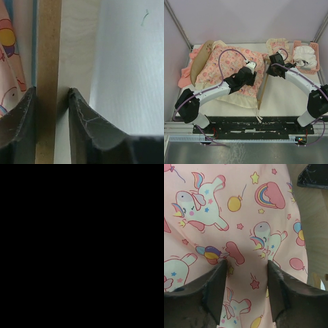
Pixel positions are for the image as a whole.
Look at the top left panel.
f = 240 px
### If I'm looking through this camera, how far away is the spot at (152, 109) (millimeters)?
Maybe 268 millimeters.

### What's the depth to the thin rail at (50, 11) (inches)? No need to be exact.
Looks like 5 inches.

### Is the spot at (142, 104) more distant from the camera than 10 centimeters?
yep

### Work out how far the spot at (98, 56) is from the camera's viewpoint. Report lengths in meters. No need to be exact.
About 0.26 meters.

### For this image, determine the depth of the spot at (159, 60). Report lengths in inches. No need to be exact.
10 inches or so.

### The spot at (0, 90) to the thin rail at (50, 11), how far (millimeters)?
Somewhere around 95 millimeters.

